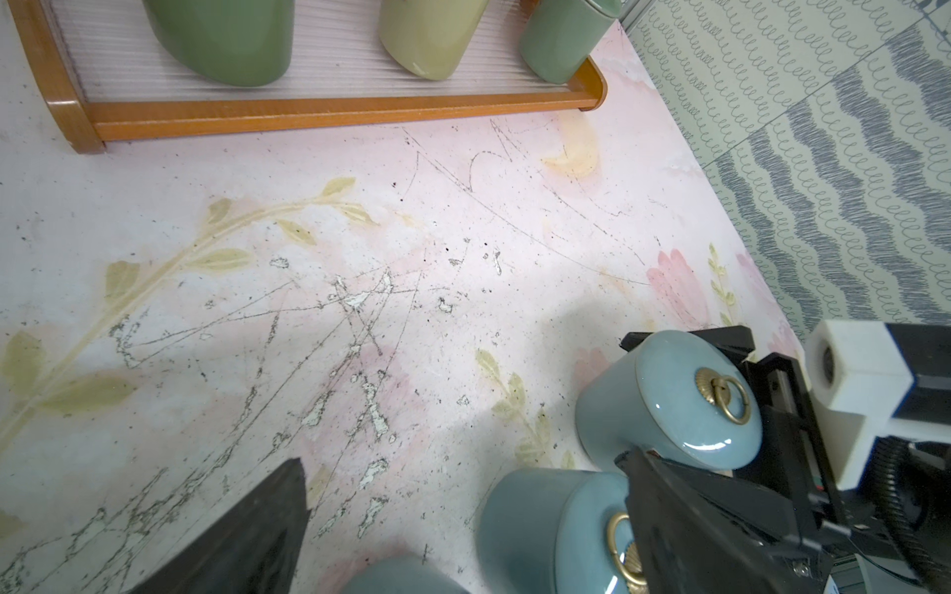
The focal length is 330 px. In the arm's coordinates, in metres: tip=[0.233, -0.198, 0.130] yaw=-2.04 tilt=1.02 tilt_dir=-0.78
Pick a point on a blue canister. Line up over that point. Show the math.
Blue canister: at (671, 403)
Spot straight below the gripper: (374, 475)
Gap right in the picture ≈ 0.148 m
Gap up in the picture ≈ 0.035 m
Picture right, in the arm's axes = (cos(yaw), sin(yaw)) = (cos(-2.04), sin(-2.04)) = (-0.452, -0.892)
Picture up, in the arm's axes = (-sin(yaw), cos(yaw)) = (0.892, -0.452)
Move = gap right * picture right + gap up * picture up = 0.148 * (-0.452, -0.892) + 0.035 * (0.892, -0.452) = (-0.036, -0.148) m
Goal = tip + move = (0.233, -0.198) + (-0.036, -0.148) = (0.197, -0.346) m
Length of the move = sqrt((-0.036)^2 + (-0.148)^2) = 0.152 m
Lined up to begin with (within 0.02 m)? 0.152 >= 0.02, so no
